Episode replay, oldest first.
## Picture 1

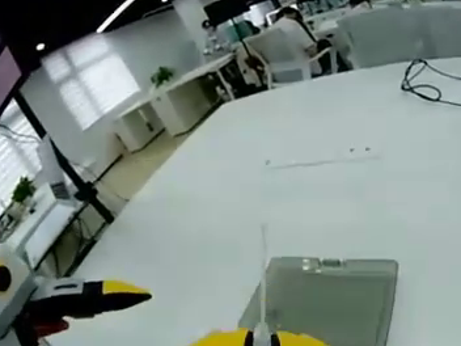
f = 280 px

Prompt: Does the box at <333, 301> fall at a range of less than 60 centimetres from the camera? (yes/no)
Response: yes

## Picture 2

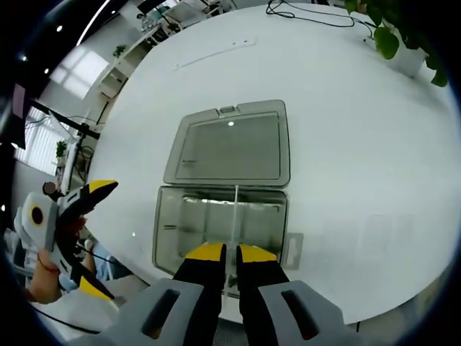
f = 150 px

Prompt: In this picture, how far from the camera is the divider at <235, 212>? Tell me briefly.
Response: 18.7 centimetres.

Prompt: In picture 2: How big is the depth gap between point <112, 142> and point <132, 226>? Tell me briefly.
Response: Estimated 15.3 centimetres.

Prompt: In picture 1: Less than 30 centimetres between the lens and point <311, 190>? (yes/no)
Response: no

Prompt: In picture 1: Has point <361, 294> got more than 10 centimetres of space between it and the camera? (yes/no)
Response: yes

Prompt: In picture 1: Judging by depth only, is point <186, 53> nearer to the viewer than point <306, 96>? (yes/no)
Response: no

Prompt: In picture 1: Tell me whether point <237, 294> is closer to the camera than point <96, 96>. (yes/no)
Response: yes

